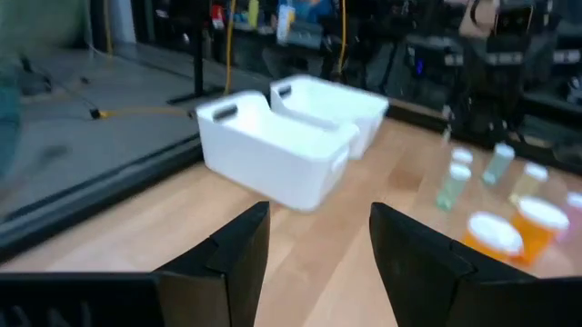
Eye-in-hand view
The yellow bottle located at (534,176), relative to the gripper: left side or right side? Hmm, right.
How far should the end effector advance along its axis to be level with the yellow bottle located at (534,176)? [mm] 283 mm or so.
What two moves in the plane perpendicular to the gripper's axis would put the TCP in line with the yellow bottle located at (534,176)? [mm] It's 326 mm to the right and 97 mm down in the gripper's frame.
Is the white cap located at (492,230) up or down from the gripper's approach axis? In the tool frame, the vertical direction toward the white cap located at (492,230) is down.
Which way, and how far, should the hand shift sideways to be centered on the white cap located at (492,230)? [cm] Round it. Close to 18 cm to the right.
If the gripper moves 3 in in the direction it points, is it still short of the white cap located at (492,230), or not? Yes.
